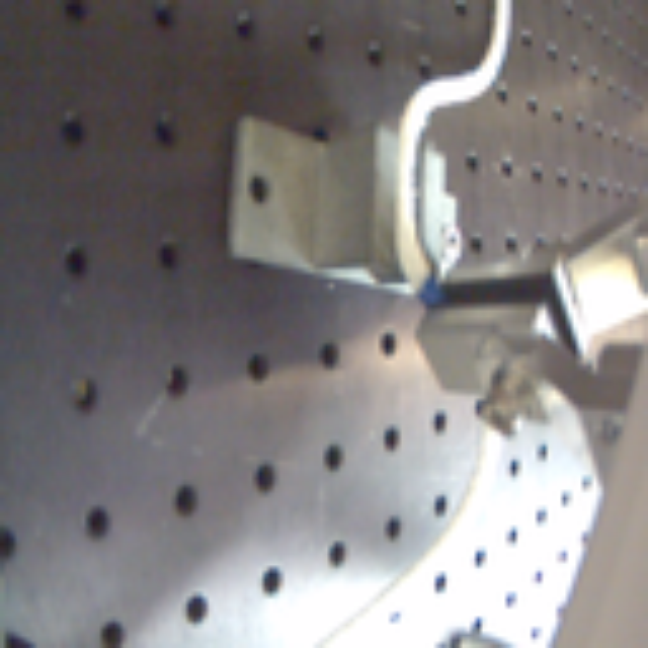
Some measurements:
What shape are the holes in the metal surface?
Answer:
Round
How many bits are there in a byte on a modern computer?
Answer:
Eight
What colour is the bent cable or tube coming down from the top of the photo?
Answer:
White
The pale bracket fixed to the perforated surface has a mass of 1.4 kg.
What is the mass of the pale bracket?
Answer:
1.4 kg
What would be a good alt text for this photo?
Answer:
A close-up of a perforated metal surface with a pale bracket, a bent cable and some metal parts on the right.
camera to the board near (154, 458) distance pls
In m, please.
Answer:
Approximately 0.131 m.
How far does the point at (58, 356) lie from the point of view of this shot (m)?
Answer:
Approximately 0.116 m.
